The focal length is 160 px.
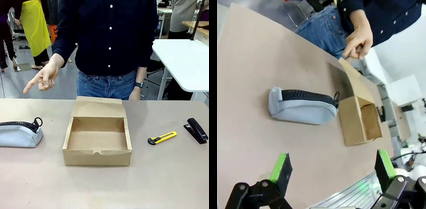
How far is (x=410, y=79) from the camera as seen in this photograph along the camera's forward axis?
2.17m

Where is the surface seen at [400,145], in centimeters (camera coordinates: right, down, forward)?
(107.8, 55.5, 190.5)

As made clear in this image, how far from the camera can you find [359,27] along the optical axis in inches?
19.41

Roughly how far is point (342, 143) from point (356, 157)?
0.383 feet

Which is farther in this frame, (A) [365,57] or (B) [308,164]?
(A) [365,57]

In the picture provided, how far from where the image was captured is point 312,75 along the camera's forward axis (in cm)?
57.7

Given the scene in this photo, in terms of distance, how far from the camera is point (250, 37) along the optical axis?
396 mm

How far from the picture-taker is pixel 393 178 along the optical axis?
9.2 centimetres

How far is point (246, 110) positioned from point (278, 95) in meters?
0.08

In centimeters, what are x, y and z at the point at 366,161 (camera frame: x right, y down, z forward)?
(21.4, 27.2, 69.7)

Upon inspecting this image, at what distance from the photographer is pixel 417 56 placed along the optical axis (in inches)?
106.18

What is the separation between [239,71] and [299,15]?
2569 mm

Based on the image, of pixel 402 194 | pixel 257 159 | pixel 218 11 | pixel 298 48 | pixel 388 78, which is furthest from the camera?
pixel 388 78

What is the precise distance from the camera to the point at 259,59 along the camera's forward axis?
40.2 cm

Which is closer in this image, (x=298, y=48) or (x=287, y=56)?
(x=287, y=56)

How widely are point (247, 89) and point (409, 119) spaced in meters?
3.32

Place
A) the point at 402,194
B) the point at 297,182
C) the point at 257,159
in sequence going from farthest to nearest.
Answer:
the point at 297,182, the point at 257,159, the point at 402,194

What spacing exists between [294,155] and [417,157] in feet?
10.12

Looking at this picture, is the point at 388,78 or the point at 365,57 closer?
the point at 365,57

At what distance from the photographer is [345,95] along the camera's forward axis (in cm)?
74.1

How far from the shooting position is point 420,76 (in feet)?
9.97

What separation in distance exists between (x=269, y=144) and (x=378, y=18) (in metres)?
0.75

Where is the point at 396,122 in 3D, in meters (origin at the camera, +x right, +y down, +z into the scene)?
(0.967, 0.226, 1.881)
